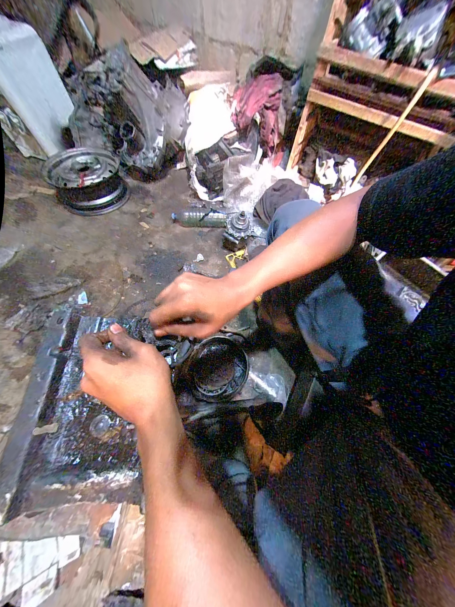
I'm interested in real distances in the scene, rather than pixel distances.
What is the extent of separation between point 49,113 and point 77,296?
3.226 feet

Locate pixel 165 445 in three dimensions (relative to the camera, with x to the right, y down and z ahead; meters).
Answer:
(-0.054, 0.124, 0.168)

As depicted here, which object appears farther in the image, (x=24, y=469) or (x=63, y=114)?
(x=63, y=114)

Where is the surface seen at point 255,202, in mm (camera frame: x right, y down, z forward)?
(143, -518, 985)

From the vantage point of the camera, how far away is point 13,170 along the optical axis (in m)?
1.100

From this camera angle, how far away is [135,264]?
0.877 meters

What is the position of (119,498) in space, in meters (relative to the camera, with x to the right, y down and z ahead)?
(-0.120, 0.217, 0.213)

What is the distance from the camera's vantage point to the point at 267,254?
0.297m

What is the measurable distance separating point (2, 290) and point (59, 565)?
88.0cm

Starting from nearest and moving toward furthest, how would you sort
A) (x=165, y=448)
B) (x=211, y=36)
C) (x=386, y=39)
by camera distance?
(x=165, y=448) → (x=386, y=39) → (x=211, y=36)

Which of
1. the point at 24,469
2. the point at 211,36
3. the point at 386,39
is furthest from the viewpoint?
the point at 211,36

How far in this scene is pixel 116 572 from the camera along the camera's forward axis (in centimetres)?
43.1

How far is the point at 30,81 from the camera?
0.867 metres

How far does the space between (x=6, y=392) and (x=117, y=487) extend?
0.694 metres

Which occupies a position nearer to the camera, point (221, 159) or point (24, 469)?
point (24, 469)

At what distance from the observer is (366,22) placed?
64.0 cm

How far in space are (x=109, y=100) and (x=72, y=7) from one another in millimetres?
536

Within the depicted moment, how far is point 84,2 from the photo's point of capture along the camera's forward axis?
0.877 metres

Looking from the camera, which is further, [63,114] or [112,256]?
[63,114]

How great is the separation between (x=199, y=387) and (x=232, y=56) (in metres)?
1.687

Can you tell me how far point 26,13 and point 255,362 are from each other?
173.7 centimetres

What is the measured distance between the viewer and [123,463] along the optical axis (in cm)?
23.1

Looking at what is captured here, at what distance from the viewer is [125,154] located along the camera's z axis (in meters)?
0.947
